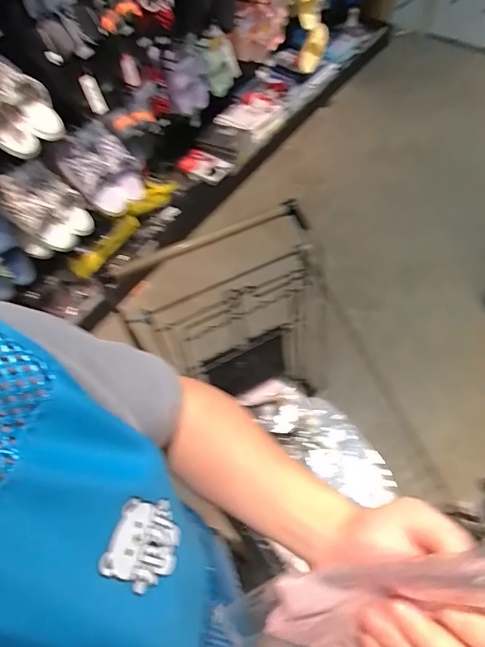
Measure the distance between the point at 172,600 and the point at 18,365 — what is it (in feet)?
0.629

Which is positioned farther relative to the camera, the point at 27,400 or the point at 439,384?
the point at 439,384

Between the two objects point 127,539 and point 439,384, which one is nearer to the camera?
point 127,539

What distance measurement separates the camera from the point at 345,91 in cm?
241.1

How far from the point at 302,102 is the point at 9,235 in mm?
1555

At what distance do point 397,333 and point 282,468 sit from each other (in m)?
1.458

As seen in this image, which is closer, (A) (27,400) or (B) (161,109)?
(A) (27,400)

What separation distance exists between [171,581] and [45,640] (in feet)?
0.313

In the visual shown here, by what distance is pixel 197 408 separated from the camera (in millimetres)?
413

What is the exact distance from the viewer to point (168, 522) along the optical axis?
0.945 feet

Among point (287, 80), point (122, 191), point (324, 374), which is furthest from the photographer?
point (287, 80)

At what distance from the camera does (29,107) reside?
1043mm

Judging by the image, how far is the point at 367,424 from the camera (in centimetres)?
185.4

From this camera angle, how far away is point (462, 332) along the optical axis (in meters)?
1.635

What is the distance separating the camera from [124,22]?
1229mm

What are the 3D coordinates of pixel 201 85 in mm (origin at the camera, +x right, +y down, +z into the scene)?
(-171, -1002, 1781)

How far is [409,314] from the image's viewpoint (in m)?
1.660

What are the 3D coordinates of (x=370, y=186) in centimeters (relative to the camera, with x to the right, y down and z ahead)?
(61.4, -65.4, 202.4)

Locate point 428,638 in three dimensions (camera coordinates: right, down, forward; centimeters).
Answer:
(10.9, 18.5, 24.9)

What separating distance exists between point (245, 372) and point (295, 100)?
63.85 inches

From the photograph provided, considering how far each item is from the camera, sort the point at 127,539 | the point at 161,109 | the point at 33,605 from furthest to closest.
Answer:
the point at 161,109 → the point at 127,539 → the point at 33,605

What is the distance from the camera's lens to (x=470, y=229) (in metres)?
1.882

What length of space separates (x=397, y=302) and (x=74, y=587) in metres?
1.618
